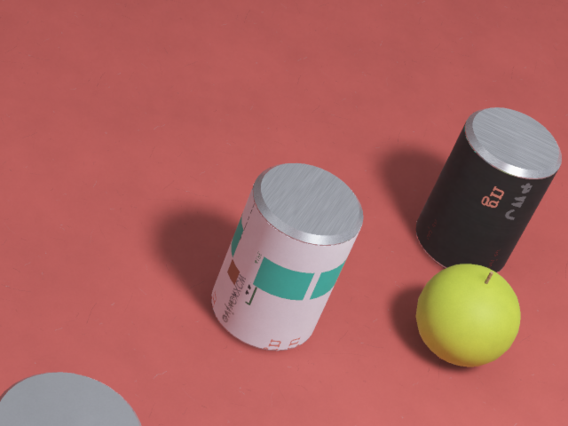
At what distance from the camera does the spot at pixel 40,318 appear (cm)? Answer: 98.2
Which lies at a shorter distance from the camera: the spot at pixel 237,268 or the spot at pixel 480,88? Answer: spot at pixel 237,268
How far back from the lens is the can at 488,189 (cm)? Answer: 107.6
